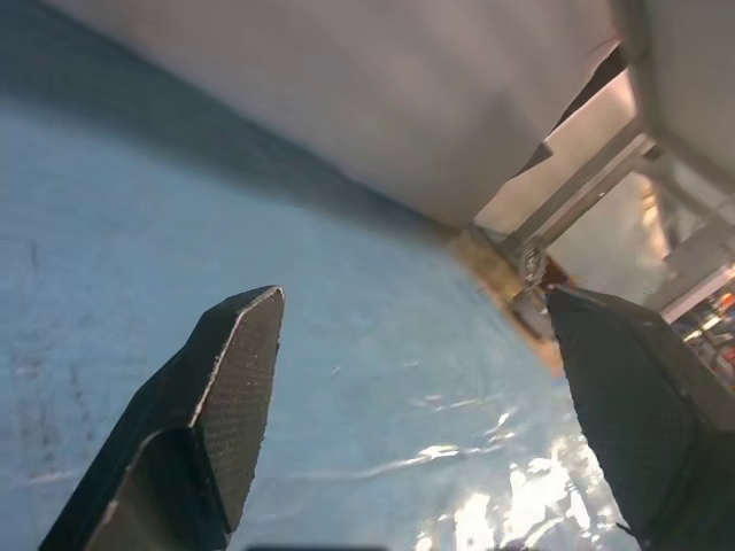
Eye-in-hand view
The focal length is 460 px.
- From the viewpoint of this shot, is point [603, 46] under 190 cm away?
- Yes.
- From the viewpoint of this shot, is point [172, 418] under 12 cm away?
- Yes.
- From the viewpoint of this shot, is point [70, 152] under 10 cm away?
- No.
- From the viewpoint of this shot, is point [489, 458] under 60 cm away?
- Yes.
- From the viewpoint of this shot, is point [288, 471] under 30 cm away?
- Yes.
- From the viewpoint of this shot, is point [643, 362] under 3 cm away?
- No.
